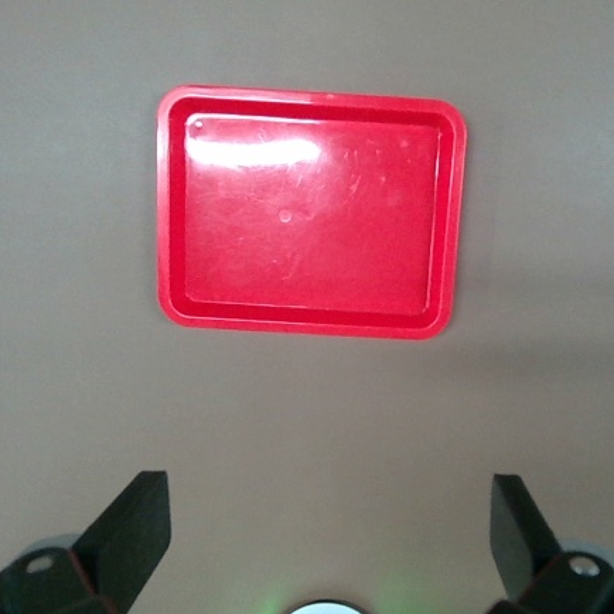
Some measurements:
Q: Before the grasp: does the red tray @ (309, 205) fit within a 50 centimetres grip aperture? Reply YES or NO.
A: YES
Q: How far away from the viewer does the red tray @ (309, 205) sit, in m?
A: 0.627 metres from the camera.
